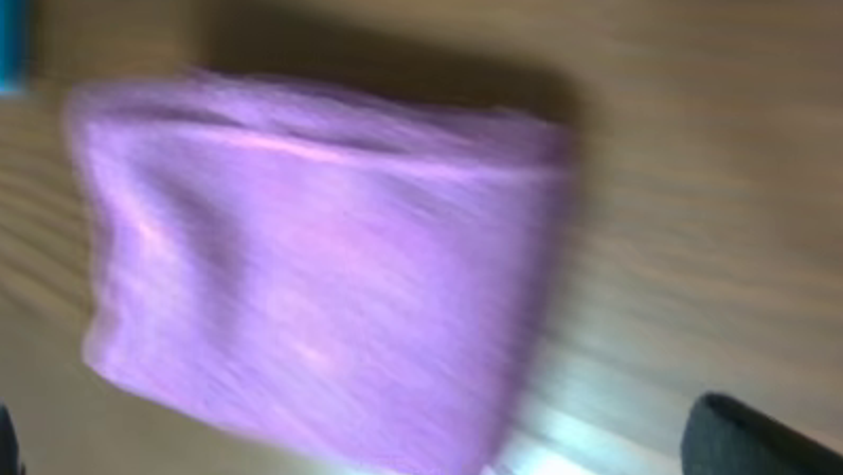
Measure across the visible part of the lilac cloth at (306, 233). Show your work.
Real size ~ 10.9 cm
Endpoints: (277, 442), (327, 87)
Size in pixels = sqrt((327 - 277)**2 + (442 - 87)**2) = 359 px
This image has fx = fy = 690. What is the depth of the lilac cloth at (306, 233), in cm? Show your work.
Depth = focal length * real size / size in pixels = 690 * 10.9 / 359 = 20.9 cm
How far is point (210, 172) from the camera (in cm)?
21.3
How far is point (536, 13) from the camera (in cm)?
19.7
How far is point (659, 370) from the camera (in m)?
0.186
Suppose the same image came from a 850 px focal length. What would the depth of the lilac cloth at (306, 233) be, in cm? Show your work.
Depth = focal length * real size / size in pixels = 850 * 10.9 / 359 = 25.8 cm
